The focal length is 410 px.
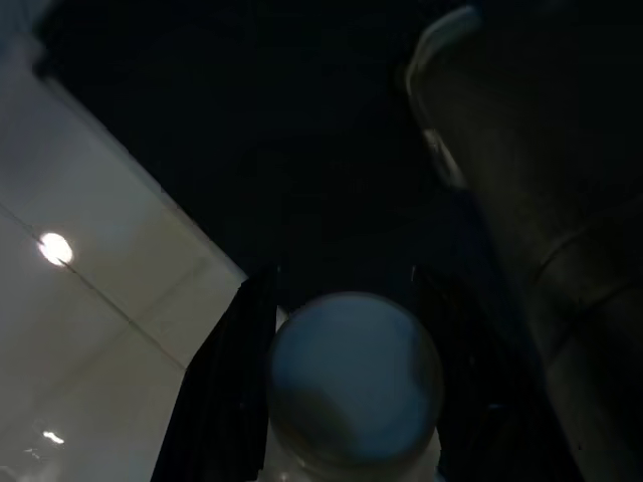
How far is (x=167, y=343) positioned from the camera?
696 millimetres

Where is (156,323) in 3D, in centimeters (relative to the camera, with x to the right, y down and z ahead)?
(-28.4, 14.1, 68.6)

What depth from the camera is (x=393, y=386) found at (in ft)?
0.256

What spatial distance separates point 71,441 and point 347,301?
0.953 meters

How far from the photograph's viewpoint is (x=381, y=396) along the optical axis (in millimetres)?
77

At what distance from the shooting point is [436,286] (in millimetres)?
92

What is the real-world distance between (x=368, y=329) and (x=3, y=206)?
0.747m

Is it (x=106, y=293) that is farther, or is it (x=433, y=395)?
(x=106, y=293)

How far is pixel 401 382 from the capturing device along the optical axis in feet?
0.258

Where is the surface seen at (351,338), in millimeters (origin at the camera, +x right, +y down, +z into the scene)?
(5, 20, 85)

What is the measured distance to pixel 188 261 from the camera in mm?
627

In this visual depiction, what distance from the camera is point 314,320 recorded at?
8.8cm

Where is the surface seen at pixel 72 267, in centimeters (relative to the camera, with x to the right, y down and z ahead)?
(-41.1, 4.5, 66.3)

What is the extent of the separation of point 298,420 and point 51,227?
70.4cm

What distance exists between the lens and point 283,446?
3.06 inches

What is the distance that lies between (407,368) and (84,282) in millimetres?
723

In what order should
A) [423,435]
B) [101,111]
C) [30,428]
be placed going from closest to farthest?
[423,435] → [101,111] → [30,428]

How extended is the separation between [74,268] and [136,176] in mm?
214

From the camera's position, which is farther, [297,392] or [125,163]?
[125,163]

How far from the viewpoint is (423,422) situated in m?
0.075

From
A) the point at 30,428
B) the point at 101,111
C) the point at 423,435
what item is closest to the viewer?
the point at 423,435
